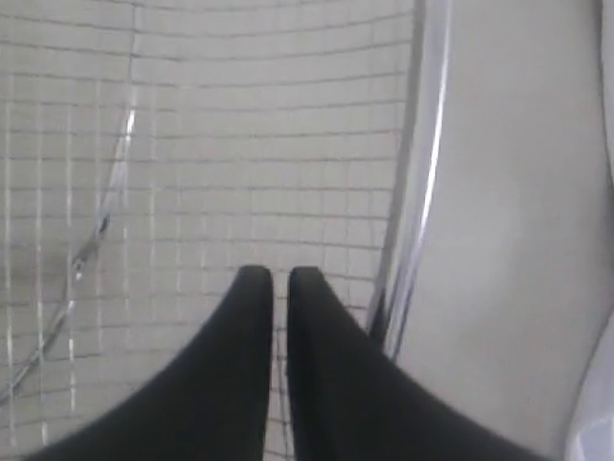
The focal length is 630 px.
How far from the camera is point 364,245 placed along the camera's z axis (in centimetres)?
20.3

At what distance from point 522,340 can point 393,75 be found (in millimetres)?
111

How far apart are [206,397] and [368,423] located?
0.018m

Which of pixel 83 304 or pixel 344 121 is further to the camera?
pixel 344 121

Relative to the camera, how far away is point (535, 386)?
0.247 m

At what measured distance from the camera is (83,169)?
0.512ft

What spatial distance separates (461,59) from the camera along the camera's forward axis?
22.0cm

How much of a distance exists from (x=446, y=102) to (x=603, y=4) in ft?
0.317

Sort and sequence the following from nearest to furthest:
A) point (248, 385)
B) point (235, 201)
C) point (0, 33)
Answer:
point (248, 385), point (0, 33), point (235, 201)

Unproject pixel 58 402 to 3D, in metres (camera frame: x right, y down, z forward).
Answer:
(-0.062, 0.042, 0.160)

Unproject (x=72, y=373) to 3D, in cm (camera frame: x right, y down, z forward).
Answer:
(-5.8, 3.5, 16.0)

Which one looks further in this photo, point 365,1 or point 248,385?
point 365,1

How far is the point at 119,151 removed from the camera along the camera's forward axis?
0.160 meters

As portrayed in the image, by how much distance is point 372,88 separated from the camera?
0.663ft

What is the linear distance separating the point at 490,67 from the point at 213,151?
11.5 cm

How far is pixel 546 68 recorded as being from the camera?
24.5cm

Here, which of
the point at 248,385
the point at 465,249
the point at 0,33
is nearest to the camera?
the point at 248,385

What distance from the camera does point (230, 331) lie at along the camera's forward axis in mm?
90

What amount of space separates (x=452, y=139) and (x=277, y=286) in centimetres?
13.4

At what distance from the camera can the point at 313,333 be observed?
0.295 feet

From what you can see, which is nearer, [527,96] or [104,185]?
[104,185]

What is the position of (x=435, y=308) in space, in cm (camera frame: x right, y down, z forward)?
(4.4, 2.6, 22.0)

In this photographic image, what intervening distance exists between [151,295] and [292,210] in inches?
1.94
